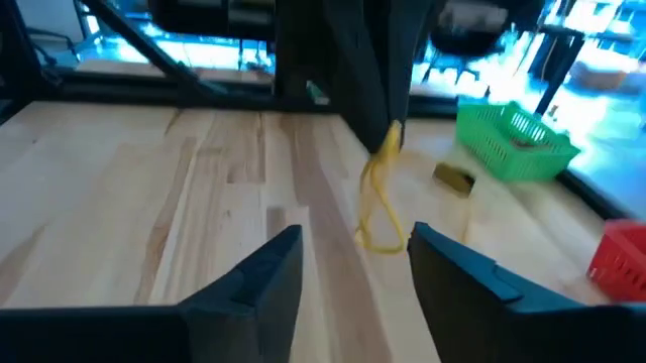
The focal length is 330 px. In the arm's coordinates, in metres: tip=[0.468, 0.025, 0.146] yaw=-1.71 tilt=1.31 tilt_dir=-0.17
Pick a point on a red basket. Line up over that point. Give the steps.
Red basket: at (618, 265)
Where the gripper would land: below the image
Gap right in the image ≈ 0.262 m
Gap up in the image ≈ 0.117 m
Image right, in the arm's axes = (cos(yaw), sin(yaw)) = (cos(-1.71), sin(-1.71)) = (-0.139, -0.990)
Image up, in the arm's axes = (-sin(yaw), cos(yaw)) = (0.990, -0.139)
Move = gap right · image right + gap up · image up = 0.262 · (-0.139, -0.990) + 0.117 · (0.990, -0.139) = (0.079, -0.276) m
Target = tip + move = (0.468, 0.025) + (0.079, -0.276) = (0.547, -0.251) m
Length of the move = √(0.079² + (-0.276)²) = 0.287 m
Lined up already (within 0.02 m)? 0.287 ≥ 0.02, so no
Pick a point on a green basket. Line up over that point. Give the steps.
Green basket: at (523, 151)
Where the gripper would land: below the image
Gap right in the image ≈ 0.240 m
Gap up in the image ≈ 0.273 m
Image right, in the arm's axes = (cos(yaw), sin(yaw)) = (cos(-1.71), sin(-1.71)) = (-0.139, -0.990)
Image up, in the arm's axes = (-sin(yaw), cos(yaw)) = (0.990, -0.139)
Move = gap right · image right + gap up · image up = 0.240 · (-0.139, -0.990) + 0.273 · (0.990, -0.139) = (0.237, -0.276) m
Target = tip + move = (0.468, 0.025) + (0.237, -0.276) = (0.705, -0.251) m
Length of the move = √(0.237² + (-0.276)²) = 0.364 m
Lined up already (within 0.02 m)? 0.364 ≥ 0.02, so no
